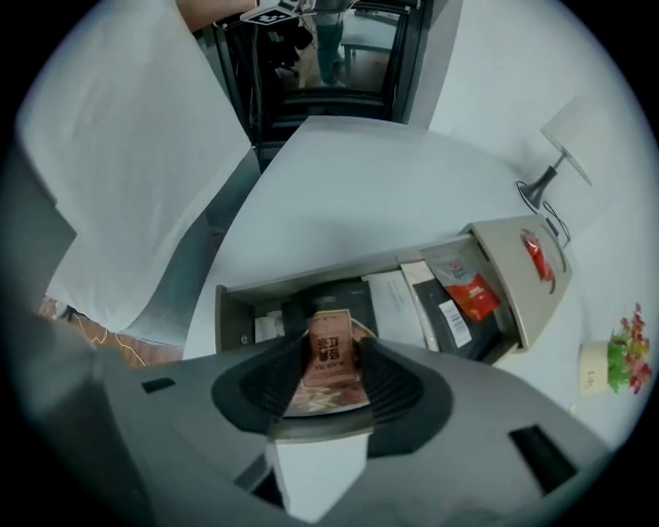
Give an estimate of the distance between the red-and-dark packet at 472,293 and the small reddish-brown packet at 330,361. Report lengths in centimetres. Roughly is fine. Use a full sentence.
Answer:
The red-and-dark packet at 472,293 and the small reddish-brown packet at 330,361 sit about 13 cm from each other.
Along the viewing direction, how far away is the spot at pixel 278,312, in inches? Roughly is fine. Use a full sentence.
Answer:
The range from the camera to the spot at pixel 278,312 is 5 in.
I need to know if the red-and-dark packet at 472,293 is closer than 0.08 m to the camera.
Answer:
no
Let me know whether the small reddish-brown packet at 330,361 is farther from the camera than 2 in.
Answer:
yes
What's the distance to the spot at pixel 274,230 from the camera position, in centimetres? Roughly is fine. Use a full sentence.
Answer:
The distance between the lens and the spot at pixel 274,230 is 19 cm.
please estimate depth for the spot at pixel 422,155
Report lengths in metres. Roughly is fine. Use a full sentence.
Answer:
The depth of the spot at pixel 422,155 is 0.29 m.
